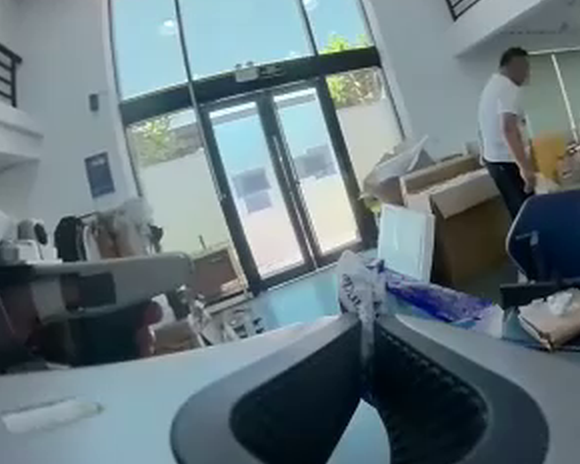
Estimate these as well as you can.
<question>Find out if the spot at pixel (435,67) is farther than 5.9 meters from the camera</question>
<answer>no</answer>
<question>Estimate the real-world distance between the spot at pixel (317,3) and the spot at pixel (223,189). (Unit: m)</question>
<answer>About 2.77 meters apart.</answer>
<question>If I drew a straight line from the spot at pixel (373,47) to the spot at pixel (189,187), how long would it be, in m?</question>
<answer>I get 2.98 meters.</answer>
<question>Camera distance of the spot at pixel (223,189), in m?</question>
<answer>Roughly 3.58 meters from the viewpoint.</answer>
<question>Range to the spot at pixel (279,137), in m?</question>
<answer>I'd estimate 3.59 meters.</answer>
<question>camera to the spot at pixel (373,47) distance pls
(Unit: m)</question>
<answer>Close to 3.48 meters.</answer>
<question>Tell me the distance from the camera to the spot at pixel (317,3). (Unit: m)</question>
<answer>Estimated at 3.38 meters.</answer>
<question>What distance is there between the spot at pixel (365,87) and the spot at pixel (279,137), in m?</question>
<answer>I get 1.34 meters.</answer>
